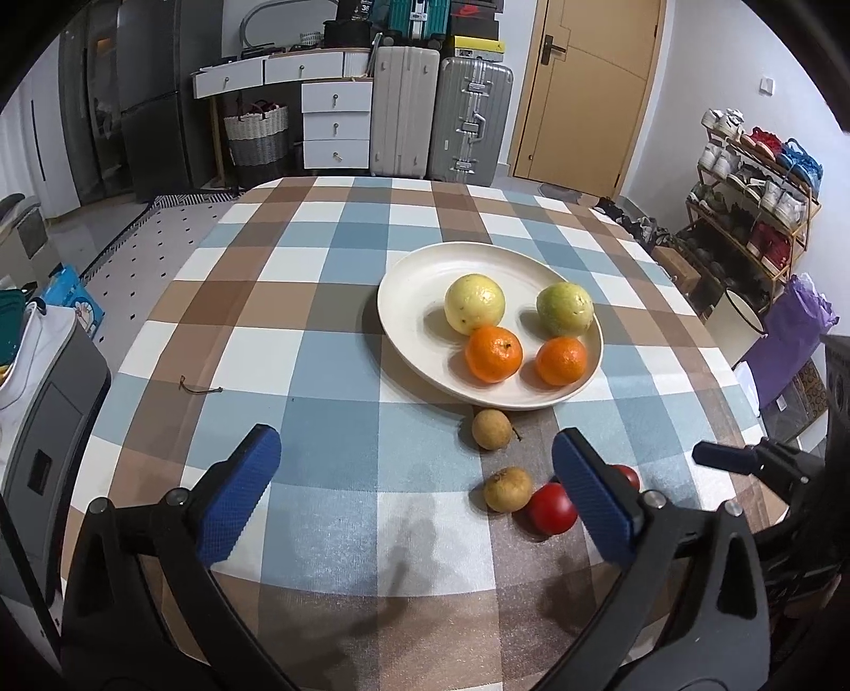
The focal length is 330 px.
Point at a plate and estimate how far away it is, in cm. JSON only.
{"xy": [411, 291], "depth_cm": 29.7}
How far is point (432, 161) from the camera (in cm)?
164.4
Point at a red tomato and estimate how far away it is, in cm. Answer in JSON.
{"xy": [553, 514], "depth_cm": 15.0}
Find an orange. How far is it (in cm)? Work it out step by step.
Location: (494, 351)
Opposite edges: (480, 327), (506, 378)
Size in pixels = sqrt((506 - 480)**2 + (378 - 327)**2) = 57 px
Physical size ~ 4.0 cm
Depth = focal length * physical size / size in pixels = 330 * 4.0 / 57 = 23.2 cm
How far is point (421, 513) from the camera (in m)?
0.171
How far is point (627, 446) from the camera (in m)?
0.209
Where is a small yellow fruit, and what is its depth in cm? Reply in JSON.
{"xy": [509, 488], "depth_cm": 16.1}
